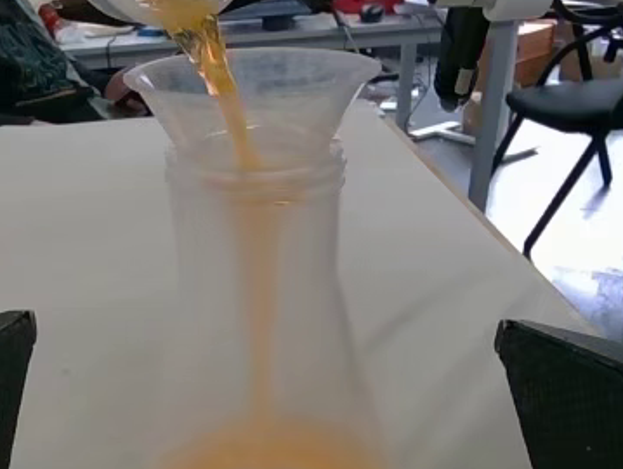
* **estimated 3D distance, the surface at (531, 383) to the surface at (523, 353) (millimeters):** 4
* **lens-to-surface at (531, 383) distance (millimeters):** 96
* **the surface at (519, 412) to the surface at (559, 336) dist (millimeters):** 15
